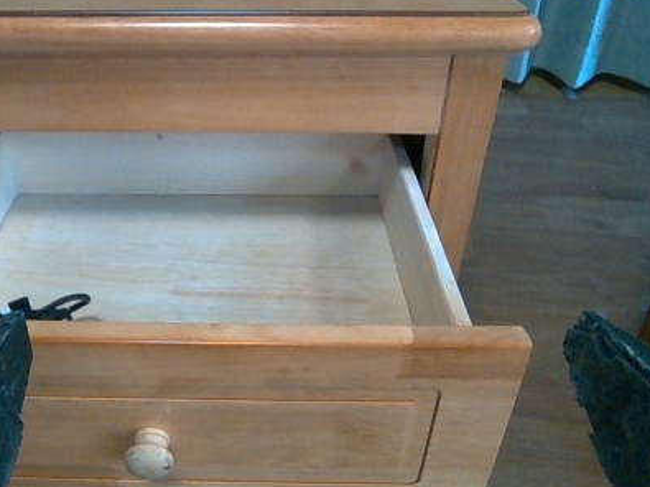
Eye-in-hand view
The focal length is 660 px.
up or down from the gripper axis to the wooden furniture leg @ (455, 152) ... down
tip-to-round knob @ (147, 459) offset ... left 5 cm; down 22 cm; forward 14 cm
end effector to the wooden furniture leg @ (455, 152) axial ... 35 cm
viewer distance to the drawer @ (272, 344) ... 31 cm
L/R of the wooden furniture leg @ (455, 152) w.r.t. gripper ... right
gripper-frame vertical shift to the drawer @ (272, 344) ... down 15 cm
